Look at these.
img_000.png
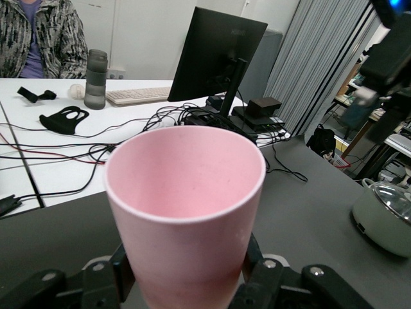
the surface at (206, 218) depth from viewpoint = 85 millimeters
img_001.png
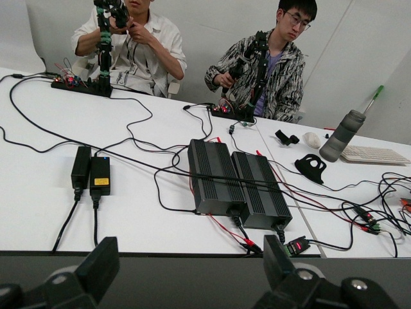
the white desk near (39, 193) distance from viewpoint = 545 millimeters
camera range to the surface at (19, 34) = 1403 millimeters
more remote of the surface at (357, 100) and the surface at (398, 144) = The surface at (357, 100)
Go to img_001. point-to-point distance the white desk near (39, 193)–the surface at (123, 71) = 1053 millimeters
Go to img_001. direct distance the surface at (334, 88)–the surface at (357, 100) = 322 millimeters
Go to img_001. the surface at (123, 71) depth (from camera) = 1422 millimeters
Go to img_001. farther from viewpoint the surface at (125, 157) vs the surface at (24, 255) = The surface at (125, 157)
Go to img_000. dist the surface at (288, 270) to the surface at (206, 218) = 56 millimeters
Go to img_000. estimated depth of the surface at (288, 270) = 113 millimeters
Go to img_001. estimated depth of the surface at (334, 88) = 2338 millimeters
